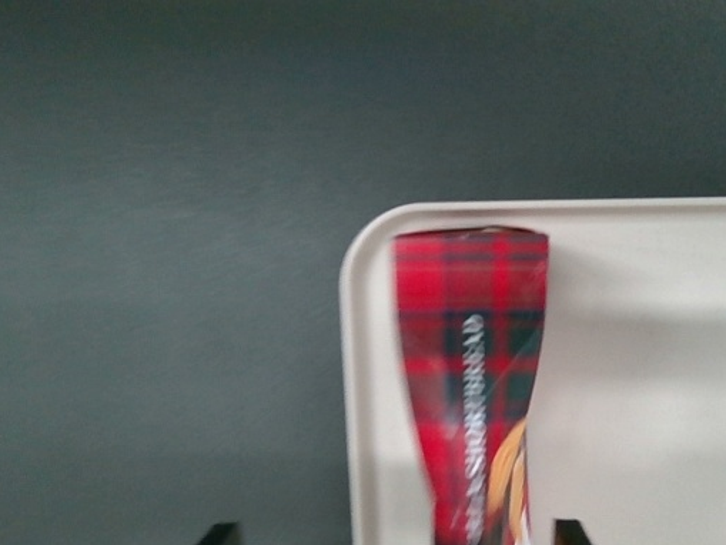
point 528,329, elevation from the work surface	4 inches
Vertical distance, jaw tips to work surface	4 inches
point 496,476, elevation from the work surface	4 inches
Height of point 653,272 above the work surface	0 inches
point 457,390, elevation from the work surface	4 inches
